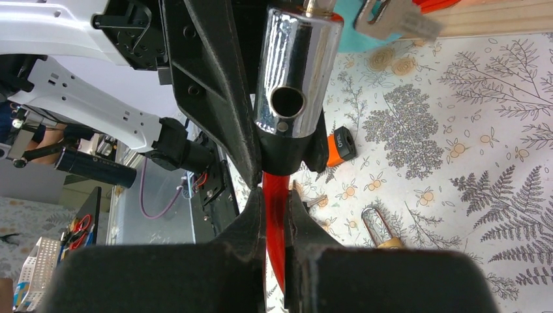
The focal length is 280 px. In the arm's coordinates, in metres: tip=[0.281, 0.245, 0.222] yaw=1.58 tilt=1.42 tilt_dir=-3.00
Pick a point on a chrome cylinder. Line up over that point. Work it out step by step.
Chrome cylinder: pixel (302, 30)
Where the gripper would land: (417, 250)
Offset right in the picture: about 0.060 m (as if seen from straight overhead; perspective puts the point's pixel left of the landing spot)
Offset up in the picture: about 0.024 m
Picture right, in the arm's axes = (cos(yaw), sin(yaw)) = (cos(1.58), sin(1.58)) = (-0.009, 1.000)
Picture up, in the arm's axes = (-sin(yaw), cos(yaw)) = (-1.000, -0.009)
Move = offset right * picture right + offset up * picture up = 0.060 * (-0.009, 1.000) + 0.024 * (-1.000, -0.009) = (-0.025, 0.060) m
New position = tip + move = (0.281, 0.245) + (-0.025, 0.060) = (0.256, 0.305) m
Distance to move = sqrt((-0.025)^2 + 0.060^2) = 0.065 m
Lined up before the move (within 0.02 m)? 0.065 >= 0.02, so no
